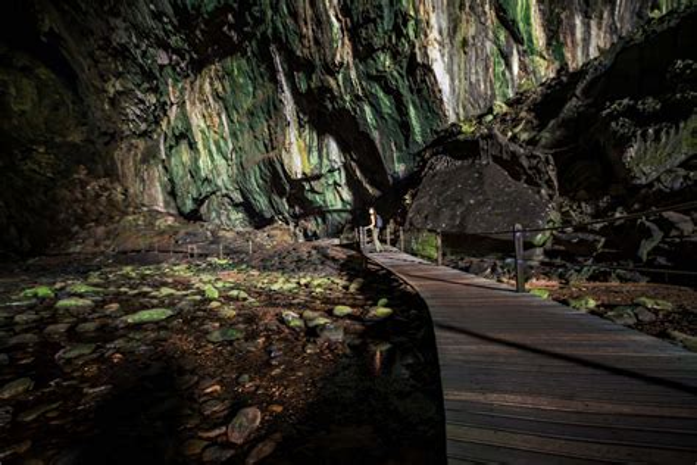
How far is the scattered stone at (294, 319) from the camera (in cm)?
481.4
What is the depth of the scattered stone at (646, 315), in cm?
494.5
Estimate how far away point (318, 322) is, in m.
4.63
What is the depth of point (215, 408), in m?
2.76
